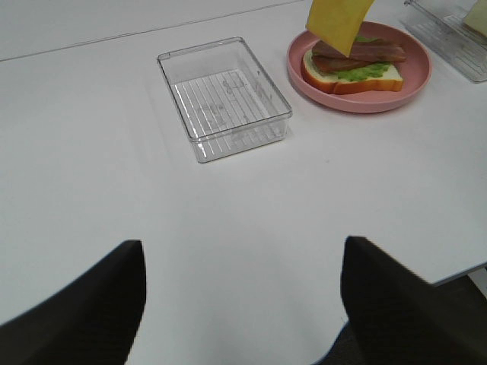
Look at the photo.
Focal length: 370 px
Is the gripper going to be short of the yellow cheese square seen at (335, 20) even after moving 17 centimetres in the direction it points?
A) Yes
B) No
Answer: A)
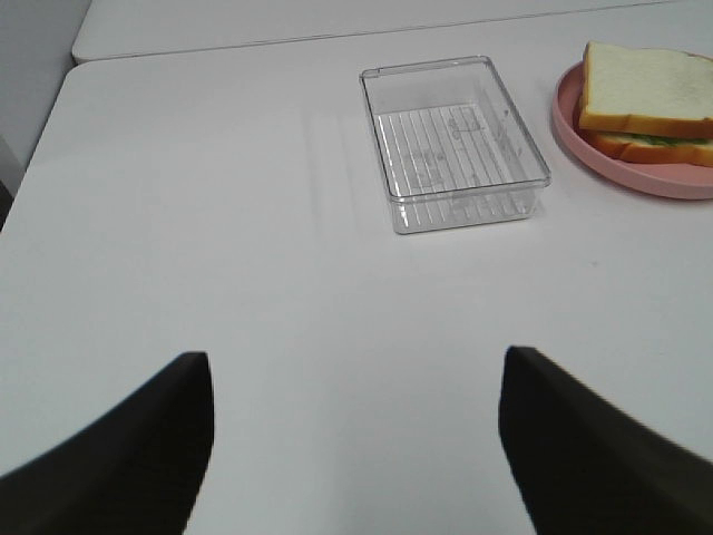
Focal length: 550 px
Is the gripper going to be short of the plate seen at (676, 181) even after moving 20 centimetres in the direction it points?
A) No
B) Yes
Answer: B)
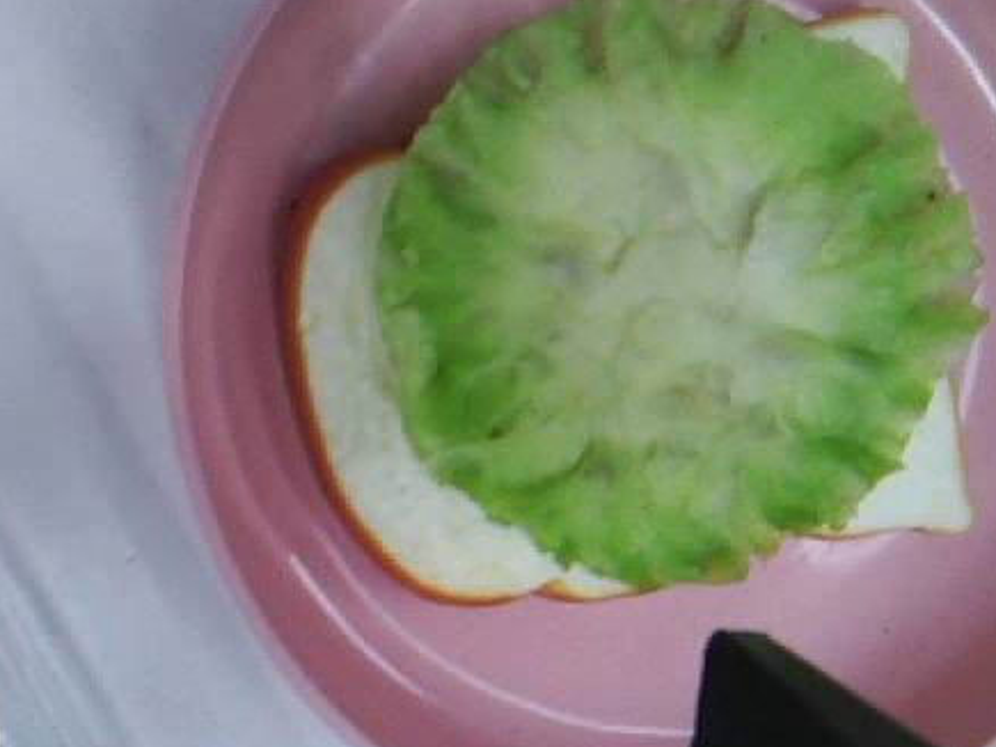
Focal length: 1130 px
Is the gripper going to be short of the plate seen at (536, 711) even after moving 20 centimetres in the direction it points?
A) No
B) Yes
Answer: A)
